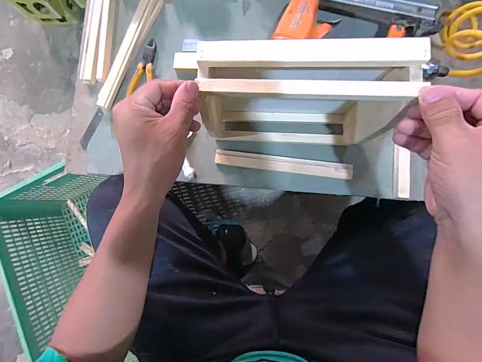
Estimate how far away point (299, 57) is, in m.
0.33
